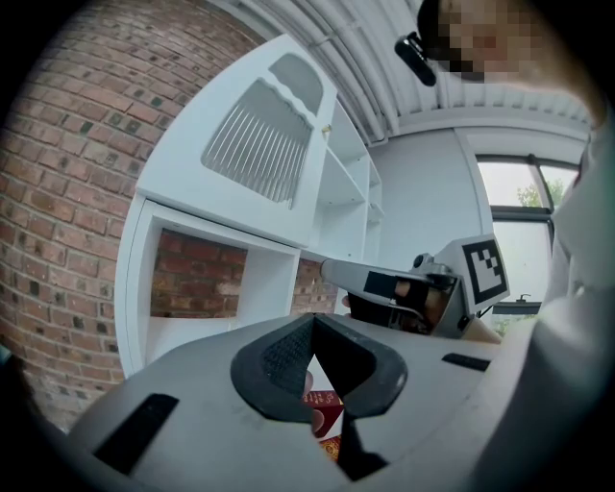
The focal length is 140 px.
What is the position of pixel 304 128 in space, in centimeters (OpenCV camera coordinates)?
(-1.6, -28.2, 29.7)

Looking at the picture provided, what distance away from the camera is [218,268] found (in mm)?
447

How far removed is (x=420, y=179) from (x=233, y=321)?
1544mm

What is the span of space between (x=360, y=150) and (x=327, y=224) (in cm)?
45.9

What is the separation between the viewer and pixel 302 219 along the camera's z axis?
0.972 ft

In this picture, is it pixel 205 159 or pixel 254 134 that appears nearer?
pixel 205 159

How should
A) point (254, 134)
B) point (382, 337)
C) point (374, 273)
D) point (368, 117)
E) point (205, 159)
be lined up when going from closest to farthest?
point (382, 337)
point (374, 273)
point (205, 159)
point (254, 134)
point (368, 117)

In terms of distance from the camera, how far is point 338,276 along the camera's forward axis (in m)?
0.14

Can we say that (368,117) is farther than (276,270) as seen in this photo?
Yes

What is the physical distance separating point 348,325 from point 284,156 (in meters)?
0.30

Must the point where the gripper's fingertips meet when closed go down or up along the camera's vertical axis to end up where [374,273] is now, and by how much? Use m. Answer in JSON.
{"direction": "up", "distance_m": 0.027}

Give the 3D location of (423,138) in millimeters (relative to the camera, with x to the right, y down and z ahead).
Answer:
(1122, -1053, 1034)

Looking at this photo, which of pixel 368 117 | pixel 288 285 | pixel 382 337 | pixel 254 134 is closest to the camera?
pixel 382 337

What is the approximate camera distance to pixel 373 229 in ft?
2.89

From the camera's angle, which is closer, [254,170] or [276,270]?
[254,170]

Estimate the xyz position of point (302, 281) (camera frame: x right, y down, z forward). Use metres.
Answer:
(-0.046, 0.202, 0.776)

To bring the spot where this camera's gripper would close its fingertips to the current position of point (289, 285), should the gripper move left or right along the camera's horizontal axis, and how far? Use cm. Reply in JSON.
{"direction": "left", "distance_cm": 5.3}

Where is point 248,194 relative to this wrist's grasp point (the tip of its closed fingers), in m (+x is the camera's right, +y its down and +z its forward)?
(-0.104, -0.130, 0.098)

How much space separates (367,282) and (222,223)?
0.676 ft

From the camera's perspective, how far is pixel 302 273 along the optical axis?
0.77 metres

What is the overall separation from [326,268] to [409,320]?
4.53 inches

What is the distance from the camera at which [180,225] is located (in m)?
0.16

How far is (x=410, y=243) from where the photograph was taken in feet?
3.13

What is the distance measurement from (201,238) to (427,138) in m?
1.92

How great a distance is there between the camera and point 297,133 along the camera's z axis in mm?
283

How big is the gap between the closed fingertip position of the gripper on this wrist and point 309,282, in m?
0.73

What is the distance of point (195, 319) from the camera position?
321mm
